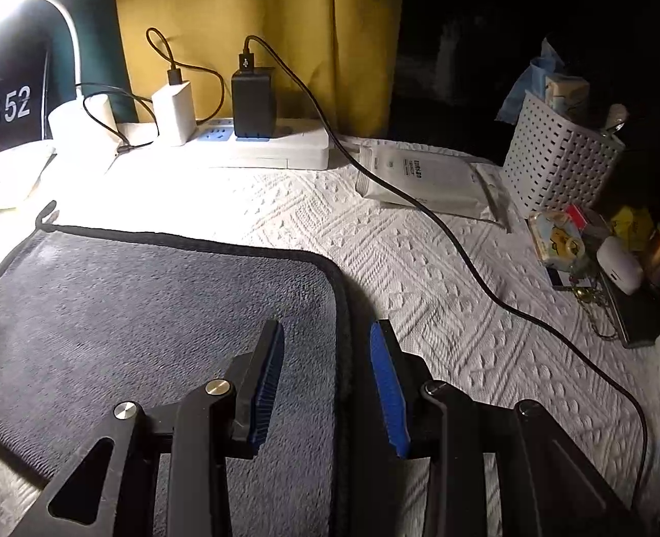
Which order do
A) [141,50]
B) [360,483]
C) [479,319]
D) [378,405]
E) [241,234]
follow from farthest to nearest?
[141,50]
[241,234]
[479,319]
[378,405]
[360,483]

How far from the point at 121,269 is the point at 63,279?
0.058 m

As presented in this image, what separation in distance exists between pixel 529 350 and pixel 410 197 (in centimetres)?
15.7

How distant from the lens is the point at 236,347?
165 mm

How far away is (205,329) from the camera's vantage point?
0.558 ft

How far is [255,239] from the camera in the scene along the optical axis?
0.235 m

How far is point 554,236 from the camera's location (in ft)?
0.759

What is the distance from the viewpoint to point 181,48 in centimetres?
26.1

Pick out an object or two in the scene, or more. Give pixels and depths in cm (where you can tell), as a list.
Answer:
- white perforated basket (557, 156): 22.4 cm
- towel (126, 320): 16.7 cm
- black cable (465, 258)

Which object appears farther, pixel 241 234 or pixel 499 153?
pixel 499 153

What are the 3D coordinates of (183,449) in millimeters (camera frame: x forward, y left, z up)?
(50, 28, -36)

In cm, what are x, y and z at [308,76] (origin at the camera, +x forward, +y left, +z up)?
(28.7, 2.2, 20.1)

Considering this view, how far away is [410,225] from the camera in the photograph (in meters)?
0.259

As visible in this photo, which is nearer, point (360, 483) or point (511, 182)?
point (360, 483)

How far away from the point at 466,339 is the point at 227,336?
0.148 meters

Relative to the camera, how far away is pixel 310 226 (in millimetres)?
249

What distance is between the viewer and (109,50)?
253mm

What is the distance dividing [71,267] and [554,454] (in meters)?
0.294
